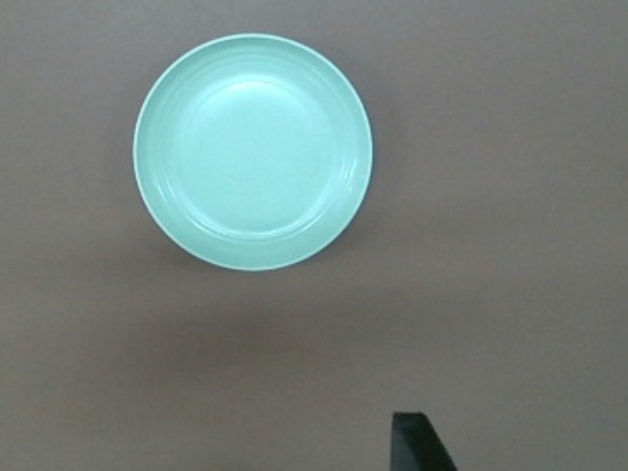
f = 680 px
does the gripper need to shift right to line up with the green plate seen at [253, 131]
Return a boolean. True
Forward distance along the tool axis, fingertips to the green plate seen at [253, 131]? That'd be 41.9 centimetres.
